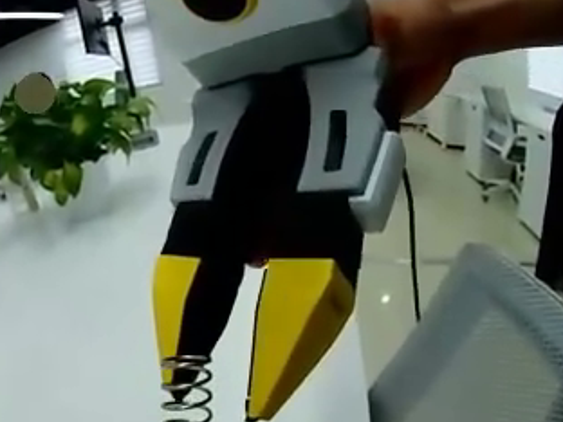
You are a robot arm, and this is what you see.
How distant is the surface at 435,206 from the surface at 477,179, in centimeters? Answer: About 88.1 centimeters, straight-line.
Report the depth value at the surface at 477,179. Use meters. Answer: I'd say 3.409 meters.
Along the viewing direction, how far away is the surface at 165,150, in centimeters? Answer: The camera is 130.7 centimeters from the surface at 165,150.
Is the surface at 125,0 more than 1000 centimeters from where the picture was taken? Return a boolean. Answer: false
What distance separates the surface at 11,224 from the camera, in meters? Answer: 0.791 meters or so.
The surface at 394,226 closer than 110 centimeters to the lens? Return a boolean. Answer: false
